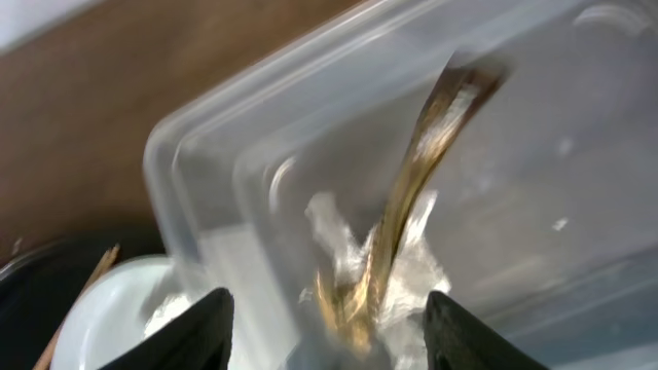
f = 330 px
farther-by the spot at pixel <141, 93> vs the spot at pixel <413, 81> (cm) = 4.7
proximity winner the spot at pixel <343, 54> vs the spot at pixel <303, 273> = spot at pixel <343, 54>
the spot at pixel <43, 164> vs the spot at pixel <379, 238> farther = spot at pixel <43, 164>
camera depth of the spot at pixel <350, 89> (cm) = 23.3
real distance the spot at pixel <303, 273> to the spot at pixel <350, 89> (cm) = 13.5
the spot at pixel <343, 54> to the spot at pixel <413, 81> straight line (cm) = 9.2
